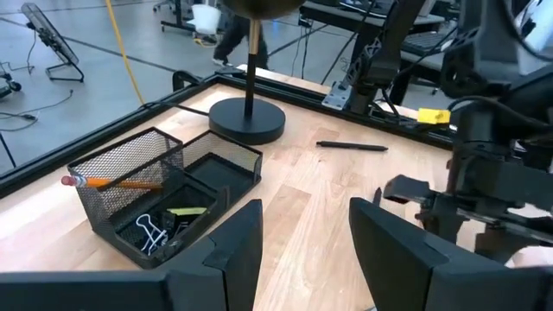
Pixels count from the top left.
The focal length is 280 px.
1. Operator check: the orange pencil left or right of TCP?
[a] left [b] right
[a] left
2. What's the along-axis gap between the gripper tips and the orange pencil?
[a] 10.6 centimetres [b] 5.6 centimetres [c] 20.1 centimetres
[a] 10.6 centimetres
